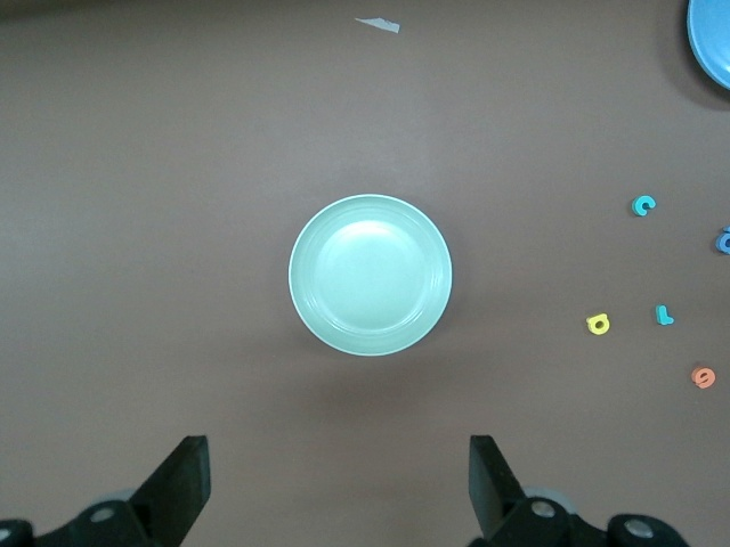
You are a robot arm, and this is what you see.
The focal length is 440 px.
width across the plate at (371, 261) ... 0.196 meters
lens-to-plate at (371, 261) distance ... 0.550 meters
